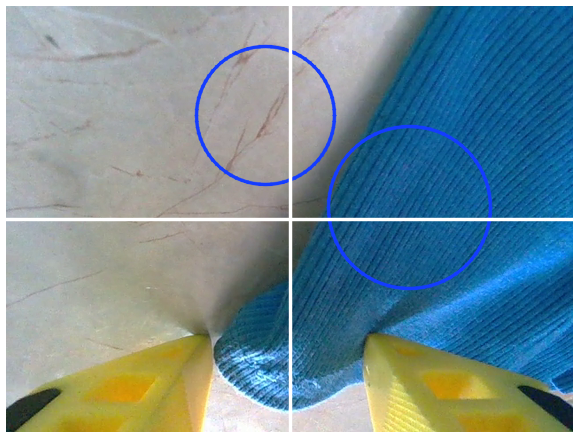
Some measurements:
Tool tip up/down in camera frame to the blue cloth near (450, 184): up
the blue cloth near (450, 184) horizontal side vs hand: right
